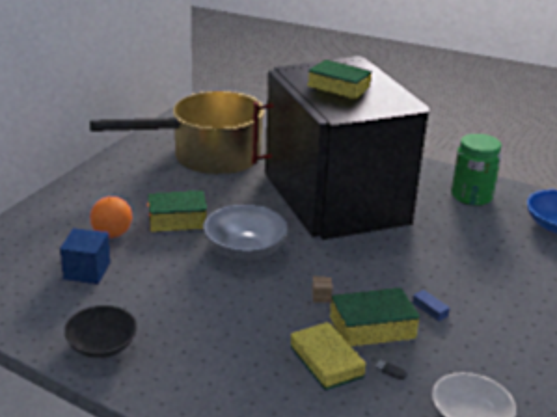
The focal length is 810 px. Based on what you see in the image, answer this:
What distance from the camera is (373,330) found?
3.632 ft

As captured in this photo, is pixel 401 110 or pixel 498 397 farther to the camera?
pixel 401 110

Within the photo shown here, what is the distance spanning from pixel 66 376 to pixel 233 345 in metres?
0.226

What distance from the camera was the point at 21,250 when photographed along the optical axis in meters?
1.263

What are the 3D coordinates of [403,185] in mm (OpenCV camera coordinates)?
(195, -38, 1329)

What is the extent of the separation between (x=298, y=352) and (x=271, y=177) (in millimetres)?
459

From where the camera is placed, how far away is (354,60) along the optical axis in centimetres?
144.1

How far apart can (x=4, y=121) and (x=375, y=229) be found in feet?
2.081

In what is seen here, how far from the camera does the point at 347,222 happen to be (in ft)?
4.353

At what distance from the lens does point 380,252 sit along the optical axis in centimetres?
130.8

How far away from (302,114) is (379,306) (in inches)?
13.02

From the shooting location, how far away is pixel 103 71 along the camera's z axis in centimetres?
149.4

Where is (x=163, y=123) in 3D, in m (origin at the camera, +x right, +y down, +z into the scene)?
(-0.209, -0.154, 1.458)

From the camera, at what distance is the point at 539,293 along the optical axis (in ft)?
4.061

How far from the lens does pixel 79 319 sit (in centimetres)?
109.4
